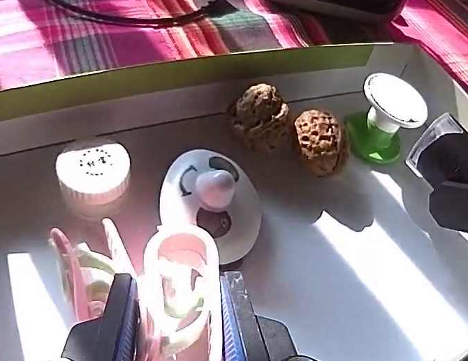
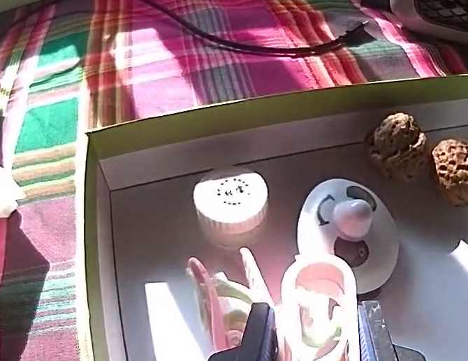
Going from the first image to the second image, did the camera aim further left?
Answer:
yes
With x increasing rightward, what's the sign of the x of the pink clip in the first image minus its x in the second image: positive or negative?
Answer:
negative
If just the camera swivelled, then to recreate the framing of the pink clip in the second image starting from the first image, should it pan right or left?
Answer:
left
